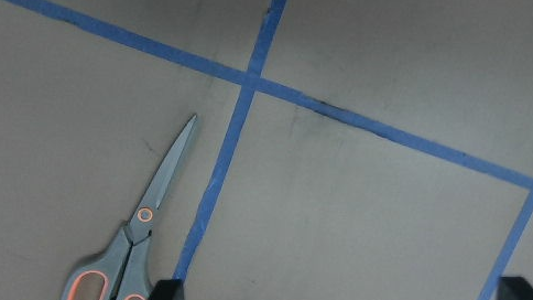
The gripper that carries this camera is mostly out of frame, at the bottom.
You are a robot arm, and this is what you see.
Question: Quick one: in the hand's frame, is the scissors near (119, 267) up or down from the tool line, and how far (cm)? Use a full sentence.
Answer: The TCP, moving up or down in the end effector's frame to center on the scissors near (119, 267), needs to go 8.4 cm down.

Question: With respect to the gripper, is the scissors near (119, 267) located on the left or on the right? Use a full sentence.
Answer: To bring the tool in line with the scissors near (119, 267), nudge it left.

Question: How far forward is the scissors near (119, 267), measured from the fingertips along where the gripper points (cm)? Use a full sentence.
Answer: Measured along the approach axis, the fingertips are short of the scissors near (119, 267) by 21.0 cm.

